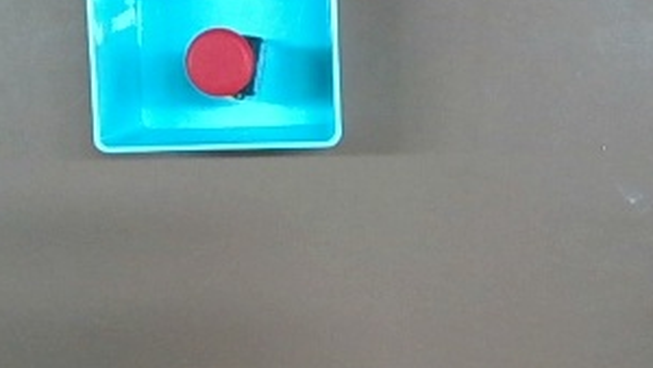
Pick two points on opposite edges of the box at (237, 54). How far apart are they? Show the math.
Actual size ≈ 15.5 cm
Opposite edges: (89, 59), (337, 51)
Apparent size = √((337 − 89)² + (59 − 51)²) = 248 px
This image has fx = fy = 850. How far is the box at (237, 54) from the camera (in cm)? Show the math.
Distance = focal length × actual size ÷ apparent size = 850 × 15.5 ÷ 248 = 53.1 cm
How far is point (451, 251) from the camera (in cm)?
56.1
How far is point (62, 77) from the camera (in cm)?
55.9
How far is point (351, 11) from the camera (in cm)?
55.0
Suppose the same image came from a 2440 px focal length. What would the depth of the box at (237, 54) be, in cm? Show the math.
Distance = focal length × actual size ÷ apparent size = 2440 × 15.5 ÷ 248 = 152.5 cm
